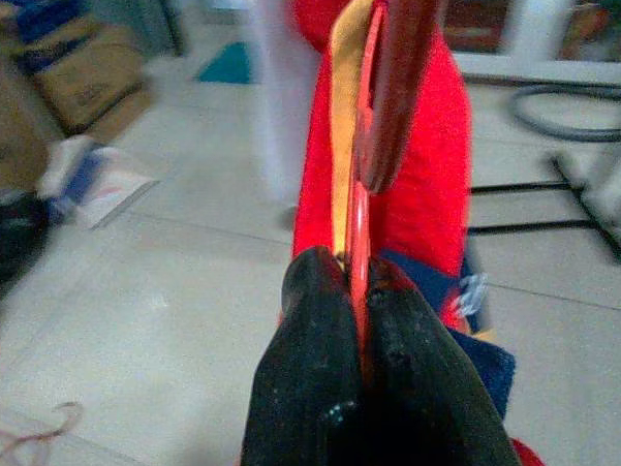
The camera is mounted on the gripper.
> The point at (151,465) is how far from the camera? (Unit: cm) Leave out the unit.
73.3
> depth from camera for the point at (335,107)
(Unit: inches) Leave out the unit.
4.6
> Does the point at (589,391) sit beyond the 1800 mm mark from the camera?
No
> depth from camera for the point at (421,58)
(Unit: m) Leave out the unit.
0.055
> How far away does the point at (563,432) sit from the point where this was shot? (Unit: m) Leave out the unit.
0.677
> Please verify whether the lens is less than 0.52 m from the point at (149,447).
No
